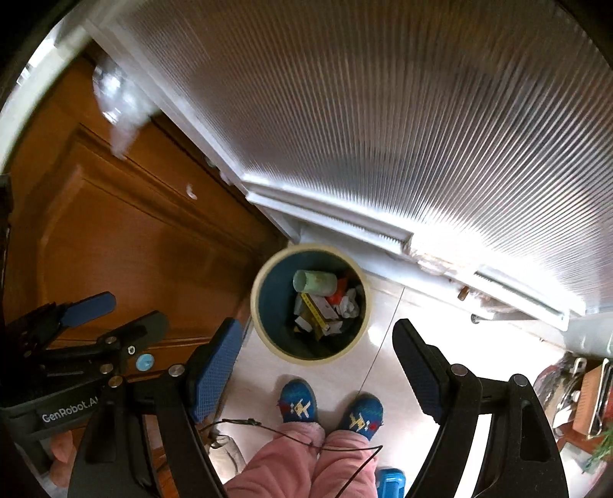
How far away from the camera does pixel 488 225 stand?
186mm

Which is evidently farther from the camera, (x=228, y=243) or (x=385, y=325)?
(x=385, y=325)

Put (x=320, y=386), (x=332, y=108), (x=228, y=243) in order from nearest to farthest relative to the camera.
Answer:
1. (x=332, y=108)
2. (x=228, y=243)
3. (x=320, y=386)

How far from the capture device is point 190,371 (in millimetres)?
69

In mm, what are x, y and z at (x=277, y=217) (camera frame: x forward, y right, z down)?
(476, -81, -91)

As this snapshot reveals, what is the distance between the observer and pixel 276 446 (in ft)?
1.345

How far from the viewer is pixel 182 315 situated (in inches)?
16.39

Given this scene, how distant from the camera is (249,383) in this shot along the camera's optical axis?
0.675 metres

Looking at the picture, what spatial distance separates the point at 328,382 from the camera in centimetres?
61.7

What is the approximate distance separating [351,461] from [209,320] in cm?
45.7

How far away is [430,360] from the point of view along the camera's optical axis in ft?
0.249

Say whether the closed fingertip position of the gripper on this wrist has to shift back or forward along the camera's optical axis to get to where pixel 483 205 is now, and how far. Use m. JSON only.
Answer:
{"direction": "forward", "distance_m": 0.036}

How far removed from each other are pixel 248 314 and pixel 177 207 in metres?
0.448

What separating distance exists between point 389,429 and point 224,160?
763 mm

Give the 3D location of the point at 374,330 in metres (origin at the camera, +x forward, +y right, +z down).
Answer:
(0.624, 0.159, 0.191)

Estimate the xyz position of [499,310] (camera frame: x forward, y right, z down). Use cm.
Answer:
(45.9, 46.3, 12.5)

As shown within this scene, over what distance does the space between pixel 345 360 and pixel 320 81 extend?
2.115 ft

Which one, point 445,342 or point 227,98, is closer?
point 227,98

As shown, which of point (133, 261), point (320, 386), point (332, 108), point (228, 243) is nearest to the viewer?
point (332, 108)

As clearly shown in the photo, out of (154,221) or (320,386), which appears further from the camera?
(320,386)

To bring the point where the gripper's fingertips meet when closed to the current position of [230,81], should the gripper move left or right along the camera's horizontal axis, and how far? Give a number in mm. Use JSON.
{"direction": "left", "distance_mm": 68}

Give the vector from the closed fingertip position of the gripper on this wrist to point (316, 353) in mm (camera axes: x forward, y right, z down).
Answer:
(395, -2, 179)

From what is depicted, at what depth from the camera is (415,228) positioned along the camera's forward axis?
25.1 centimetres

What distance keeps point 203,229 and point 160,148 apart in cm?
18.4

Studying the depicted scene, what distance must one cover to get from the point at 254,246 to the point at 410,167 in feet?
1.539

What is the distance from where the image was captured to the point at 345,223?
310 mm

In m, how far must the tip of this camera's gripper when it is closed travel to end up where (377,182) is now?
0.152
